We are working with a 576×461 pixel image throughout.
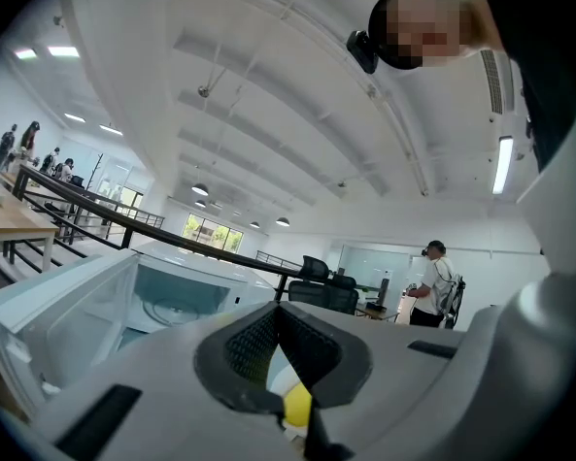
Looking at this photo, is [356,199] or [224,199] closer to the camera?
[356,199]

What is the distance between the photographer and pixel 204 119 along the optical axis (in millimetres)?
2735

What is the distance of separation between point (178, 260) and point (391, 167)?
388.1 cm

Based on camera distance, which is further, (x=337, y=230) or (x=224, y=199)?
(x=224, y=199)

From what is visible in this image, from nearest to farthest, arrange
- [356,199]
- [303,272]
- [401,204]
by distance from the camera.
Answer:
[303,272]
[401,204]
[356,199]

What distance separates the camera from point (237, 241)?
5.832 meters

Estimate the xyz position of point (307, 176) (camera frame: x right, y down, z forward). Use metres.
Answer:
(0.582, -1.605, 4.178)

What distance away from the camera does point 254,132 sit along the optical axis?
3.020 meters

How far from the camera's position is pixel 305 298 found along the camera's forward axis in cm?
106.2

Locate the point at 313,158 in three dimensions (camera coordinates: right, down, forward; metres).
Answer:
(0.662, -1.844, 3.542)

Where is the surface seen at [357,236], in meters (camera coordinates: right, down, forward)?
(2.006, 0.162, 4.019)

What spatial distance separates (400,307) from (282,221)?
15.630 ft

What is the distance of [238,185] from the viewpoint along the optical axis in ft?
16.509

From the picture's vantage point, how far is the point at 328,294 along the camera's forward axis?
4.070 ft

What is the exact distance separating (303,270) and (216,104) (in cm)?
372.2

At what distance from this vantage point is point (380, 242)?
3.549 metres

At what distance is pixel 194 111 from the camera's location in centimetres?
244.9

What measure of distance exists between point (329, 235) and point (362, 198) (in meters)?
1.558

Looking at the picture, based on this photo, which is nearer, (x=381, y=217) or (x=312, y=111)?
(x=312, y=111)

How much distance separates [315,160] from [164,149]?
456.6cm

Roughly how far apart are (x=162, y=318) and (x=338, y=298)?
1.597 meters

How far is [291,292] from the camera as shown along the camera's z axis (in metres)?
0.997

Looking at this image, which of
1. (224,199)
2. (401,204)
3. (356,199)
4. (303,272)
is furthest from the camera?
(224,199)
